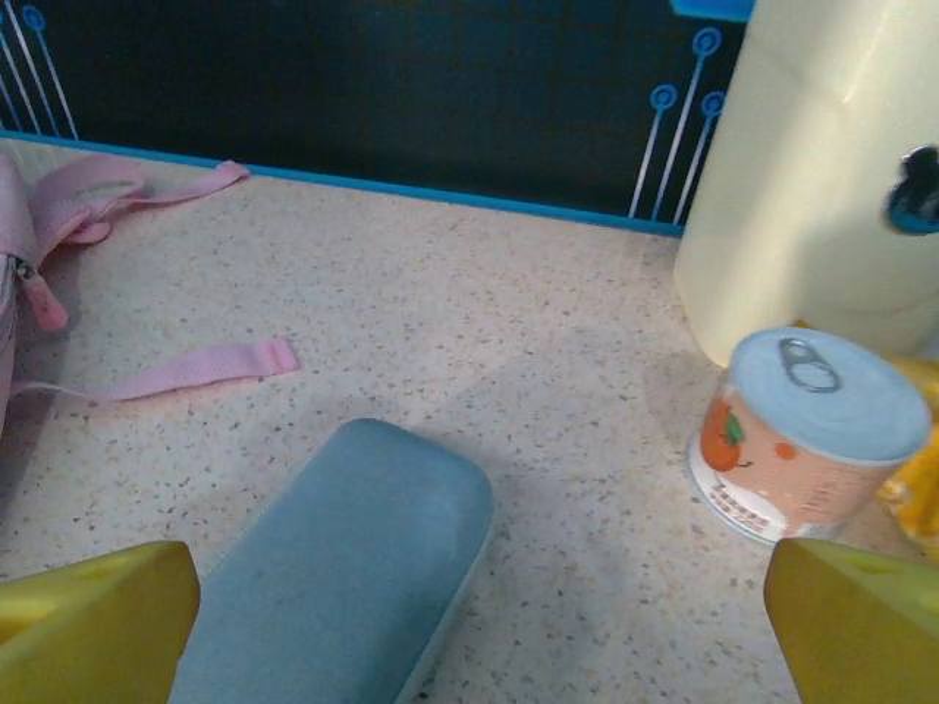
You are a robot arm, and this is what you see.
Q: Is the case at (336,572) still farther away than 3 cm along the line the tool tip is pointing?
A: yes
Q: Find the gripper displacement, left-right and up-down in the camera view, that aligns it with the case. Reply in plain English.
A: Translate 4 cm left and 7 cm down.
Q: If the end effector travels 10 cm straight along where it's pointed, does it stop short of the pink bag strap?
A: yes
Q: Can you confirm the pink bag strap lies to the right of the end effector?
A: no
Q: Relative to my fingertips, how far to the side is the small can? Reply in plain English.
A: I'd say 13 cm right.
Q: What is the projected distance from the fingertips to the small can along the approach direction? Reply in plain English.
A: Approximately 11 cm.
